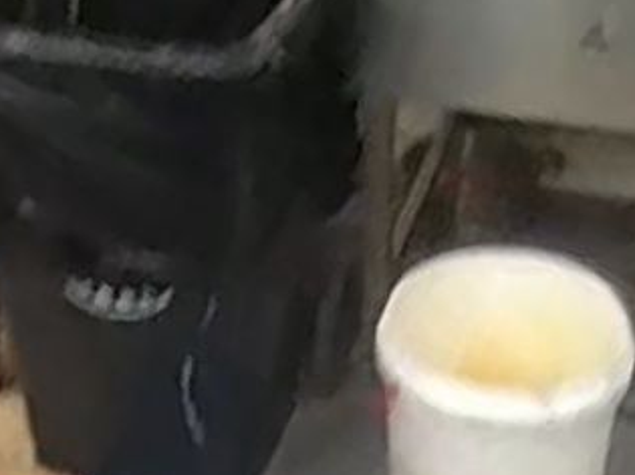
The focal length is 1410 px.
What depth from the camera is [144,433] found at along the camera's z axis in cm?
186.3

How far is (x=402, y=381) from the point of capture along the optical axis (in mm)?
1700

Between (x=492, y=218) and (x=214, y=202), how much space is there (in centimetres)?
98.0

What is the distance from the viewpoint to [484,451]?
5.504 ft

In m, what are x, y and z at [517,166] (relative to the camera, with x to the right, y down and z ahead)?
(0.359, -0.128, 2.512)

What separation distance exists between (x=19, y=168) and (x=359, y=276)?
25.03 inches

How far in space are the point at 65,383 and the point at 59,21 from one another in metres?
0.478

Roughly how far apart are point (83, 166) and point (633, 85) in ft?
4.072

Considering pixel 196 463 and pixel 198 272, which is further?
pixel 196 463

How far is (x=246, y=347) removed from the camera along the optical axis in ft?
6.175

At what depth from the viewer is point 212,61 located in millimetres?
1576

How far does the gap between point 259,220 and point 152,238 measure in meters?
0.136

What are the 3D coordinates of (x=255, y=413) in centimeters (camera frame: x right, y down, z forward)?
(-8.5, 24.2, 194.1)

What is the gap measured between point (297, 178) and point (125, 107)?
29.0 cm

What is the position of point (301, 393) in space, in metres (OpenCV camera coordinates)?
(-0.022, 0.225, 2.040)

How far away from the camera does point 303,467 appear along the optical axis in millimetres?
1972

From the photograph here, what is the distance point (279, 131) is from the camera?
1.691 meters

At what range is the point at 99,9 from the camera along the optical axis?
6.129ft

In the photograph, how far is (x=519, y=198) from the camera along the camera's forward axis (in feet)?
8.340

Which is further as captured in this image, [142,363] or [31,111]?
[142,363]
